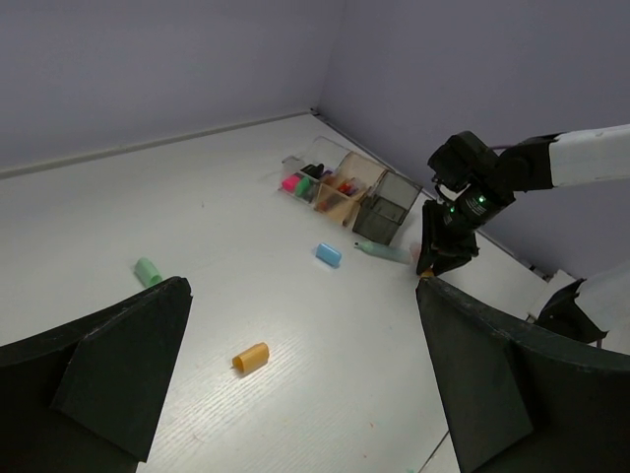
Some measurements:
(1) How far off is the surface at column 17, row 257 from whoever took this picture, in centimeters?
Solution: roughly 49.5 centimeters
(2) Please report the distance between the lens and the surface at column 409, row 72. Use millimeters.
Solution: roughly 862 millimeters
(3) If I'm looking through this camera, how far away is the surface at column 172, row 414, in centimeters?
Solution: roughly 40.9 centimeters
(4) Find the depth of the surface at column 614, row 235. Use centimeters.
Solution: roughly 70.2 centimeters
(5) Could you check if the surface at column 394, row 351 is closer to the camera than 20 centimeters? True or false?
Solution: false
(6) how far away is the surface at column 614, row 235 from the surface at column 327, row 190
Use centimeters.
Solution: roughly 53.6 centimeters
